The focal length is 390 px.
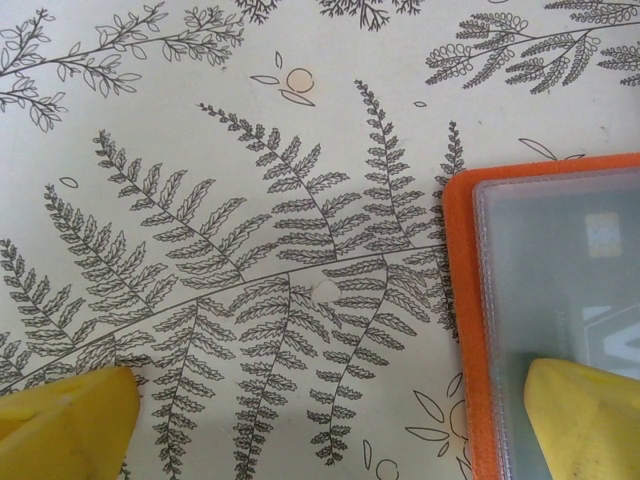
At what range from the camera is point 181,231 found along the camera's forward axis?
4.05 inches

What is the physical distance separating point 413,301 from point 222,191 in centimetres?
5.8

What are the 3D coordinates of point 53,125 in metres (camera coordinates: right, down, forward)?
(-0.074, -0.032, 0.106)

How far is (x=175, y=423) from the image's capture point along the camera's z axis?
98mm

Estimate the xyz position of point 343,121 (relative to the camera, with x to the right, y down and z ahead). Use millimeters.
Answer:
(5, -33, 106)

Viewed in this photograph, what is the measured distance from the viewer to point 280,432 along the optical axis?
98 millimetres

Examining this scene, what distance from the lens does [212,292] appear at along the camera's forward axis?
0.101 meters

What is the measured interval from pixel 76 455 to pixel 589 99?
15.0 cm

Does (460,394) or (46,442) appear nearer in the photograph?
(46,442)

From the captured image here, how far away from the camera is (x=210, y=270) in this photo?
0.102 m

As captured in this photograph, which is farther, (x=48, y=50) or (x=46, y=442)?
(x=48, y=50)

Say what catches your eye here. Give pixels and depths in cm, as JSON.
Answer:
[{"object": "fern-print table", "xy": [201, 251], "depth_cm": 10.2}]

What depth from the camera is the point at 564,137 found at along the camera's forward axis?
0.349ft

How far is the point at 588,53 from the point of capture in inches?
4.30

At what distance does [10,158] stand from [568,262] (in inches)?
5.90

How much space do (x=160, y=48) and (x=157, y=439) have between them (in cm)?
10.5

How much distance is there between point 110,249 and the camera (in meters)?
0.102
